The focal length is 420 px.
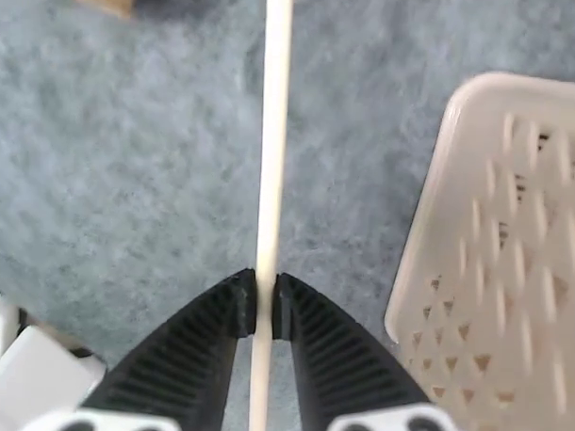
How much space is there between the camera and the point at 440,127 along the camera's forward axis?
0.601 feet

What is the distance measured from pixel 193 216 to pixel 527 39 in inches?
6.36

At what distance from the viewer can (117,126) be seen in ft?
0.60

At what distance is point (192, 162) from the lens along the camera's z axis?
19.0cm

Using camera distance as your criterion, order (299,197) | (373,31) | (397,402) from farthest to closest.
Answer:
(299,197) → (373,31) → (397,402)

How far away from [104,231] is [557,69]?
0.21 m

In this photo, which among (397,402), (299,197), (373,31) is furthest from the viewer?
(299,197)

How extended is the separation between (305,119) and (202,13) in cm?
5.8

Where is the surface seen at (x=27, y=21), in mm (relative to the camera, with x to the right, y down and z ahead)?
(-100, -75, 166)

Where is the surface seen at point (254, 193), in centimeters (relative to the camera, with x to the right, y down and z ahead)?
(-1.5, -1.0, 19.6)

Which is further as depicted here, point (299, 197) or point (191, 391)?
point (299, 197)

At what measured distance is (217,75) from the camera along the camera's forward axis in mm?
175

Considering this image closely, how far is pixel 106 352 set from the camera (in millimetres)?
231

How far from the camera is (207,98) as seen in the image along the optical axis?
0.18 metres

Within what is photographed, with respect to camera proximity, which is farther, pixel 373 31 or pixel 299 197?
pixel 299 197

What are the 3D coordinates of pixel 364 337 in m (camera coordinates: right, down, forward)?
(0.018, 0.029, 0.101)

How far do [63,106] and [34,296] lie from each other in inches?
3.92

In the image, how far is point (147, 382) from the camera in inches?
3.41

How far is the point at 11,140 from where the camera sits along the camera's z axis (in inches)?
7.26

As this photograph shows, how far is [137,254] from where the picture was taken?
208 mm

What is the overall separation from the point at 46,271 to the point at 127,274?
38 millimetres

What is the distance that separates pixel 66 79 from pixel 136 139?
0.113ft
